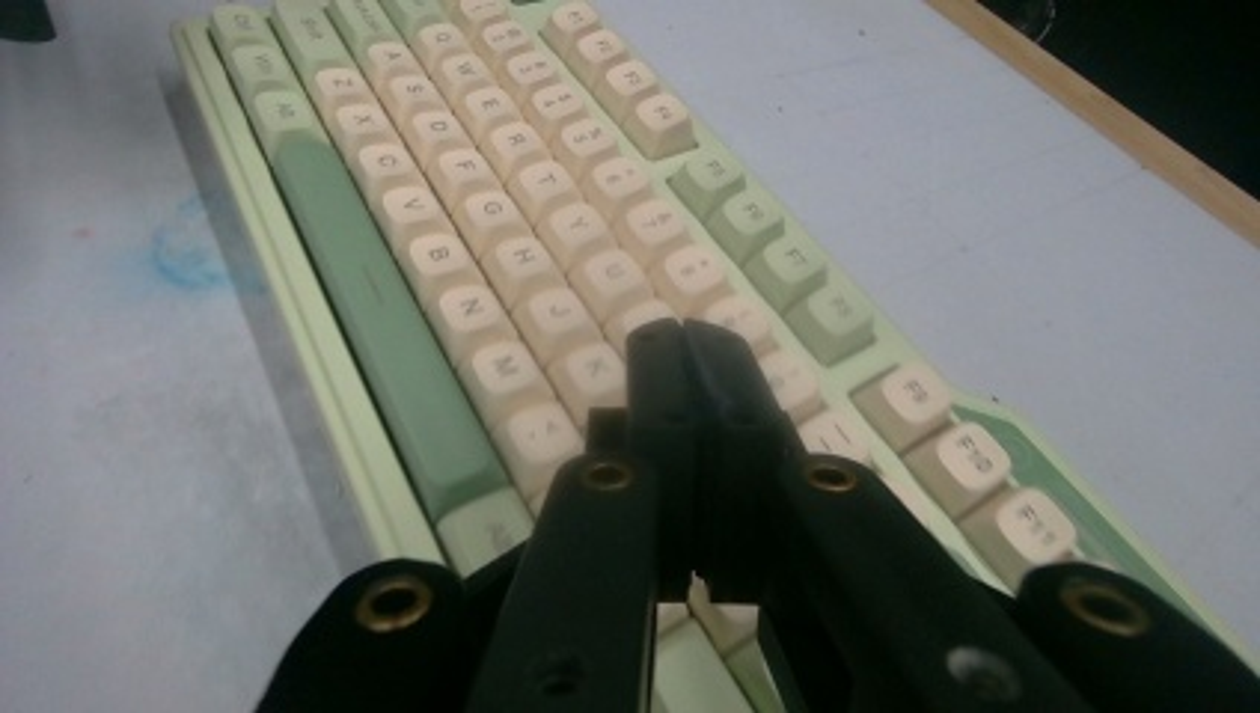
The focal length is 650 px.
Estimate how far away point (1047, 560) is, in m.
0.136
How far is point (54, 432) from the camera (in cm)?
14.9
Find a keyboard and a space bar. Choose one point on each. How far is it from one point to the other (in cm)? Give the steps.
Keyboard: pixel (500, 206), depth ≈ 17.6 cm
Space bar: pixel (444, 447), depth ≈ 13.6 cm
Offset in the image plane ≈ 6.0 cm
Depth offset = 17.6 - 13.6 = 4.0 cm
Total distance = √(offset in the image plane² + depth offset²) = √(6.0² + 4.0²) = 7.2 cm
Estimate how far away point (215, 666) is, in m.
0.129
